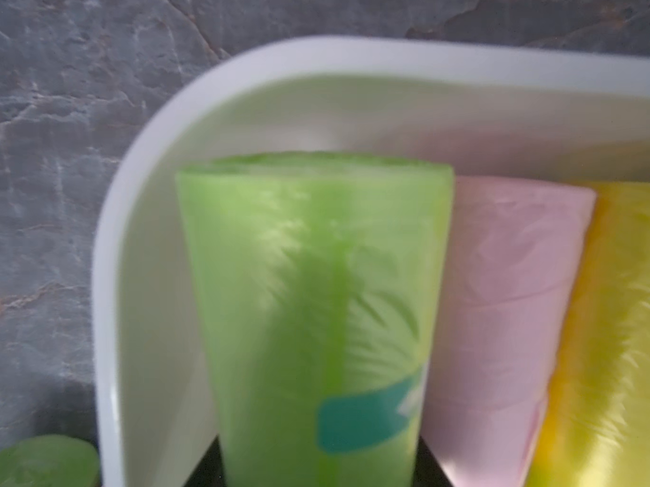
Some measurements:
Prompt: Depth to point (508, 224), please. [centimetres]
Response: 8.3

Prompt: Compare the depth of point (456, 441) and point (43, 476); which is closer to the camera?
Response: point (456, 441)

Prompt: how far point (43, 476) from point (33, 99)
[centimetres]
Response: 14.5

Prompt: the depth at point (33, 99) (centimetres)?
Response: 11.9

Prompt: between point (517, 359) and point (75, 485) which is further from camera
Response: point (75, 485)

